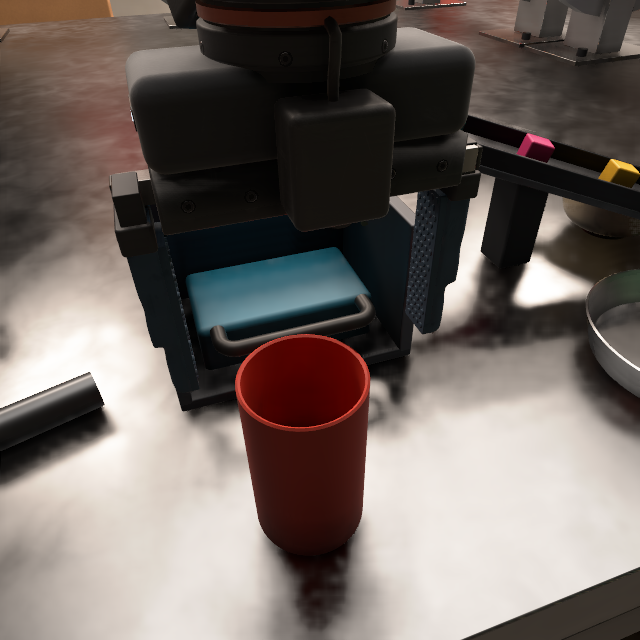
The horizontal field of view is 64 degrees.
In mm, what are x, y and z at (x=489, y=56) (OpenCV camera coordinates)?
(436, -677, 1323)

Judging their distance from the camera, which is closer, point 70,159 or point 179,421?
point 179,421

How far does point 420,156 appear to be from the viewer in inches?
7.19

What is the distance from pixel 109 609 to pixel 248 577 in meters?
0.080

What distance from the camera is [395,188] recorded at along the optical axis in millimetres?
187

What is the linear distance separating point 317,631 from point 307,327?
199 mm

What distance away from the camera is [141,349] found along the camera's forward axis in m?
0.468

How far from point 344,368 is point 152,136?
0.178 metres

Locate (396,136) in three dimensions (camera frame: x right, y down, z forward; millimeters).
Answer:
(26, -62, 175)

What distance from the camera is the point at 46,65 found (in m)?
1.340

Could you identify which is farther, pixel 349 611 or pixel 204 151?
pixel 349 611

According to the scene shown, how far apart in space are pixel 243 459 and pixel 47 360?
21.6 cm

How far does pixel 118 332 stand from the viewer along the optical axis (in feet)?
1.599

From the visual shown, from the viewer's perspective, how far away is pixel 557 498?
344 mm

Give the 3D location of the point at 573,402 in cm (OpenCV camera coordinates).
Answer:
(20.1, 6.5, 40.9)

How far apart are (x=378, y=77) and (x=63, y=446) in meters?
0.351

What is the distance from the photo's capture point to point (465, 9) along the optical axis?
6.254ft

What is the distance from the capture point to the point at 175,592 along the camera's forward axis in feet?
0.988

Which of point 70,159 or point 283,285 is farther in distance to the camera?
point 70,159

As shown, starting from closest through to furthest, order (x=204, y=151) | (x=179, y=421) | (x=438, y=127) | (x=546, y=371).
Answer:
(x=204, y=151), (x=438, y=127), (x=179, y=421), (x=546, y=371)

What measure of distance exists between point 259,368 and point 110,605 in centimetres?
16.2

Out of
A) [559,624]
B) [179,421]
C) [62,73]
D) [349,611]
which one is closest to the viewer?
[349,611]

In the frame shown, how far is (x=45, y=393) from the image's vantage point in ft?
1.271
